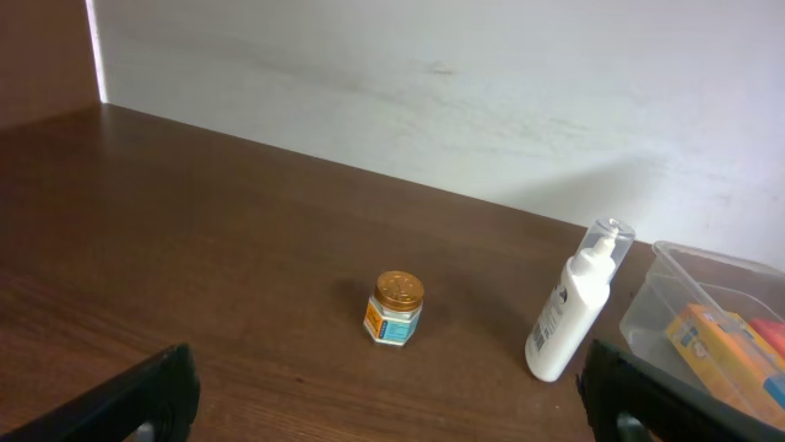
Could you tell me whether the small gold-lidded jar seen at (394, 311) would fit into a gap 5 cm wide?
yes
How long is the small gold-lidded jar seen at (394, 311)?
5.7 cm
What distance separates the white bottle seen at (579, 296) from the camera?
28.1 cm
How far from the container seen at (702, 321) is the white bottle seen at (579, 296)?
11.7 cm
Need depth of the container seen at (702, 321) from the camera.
31.0 cm
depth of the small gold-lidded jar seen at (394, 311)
30.3 cm
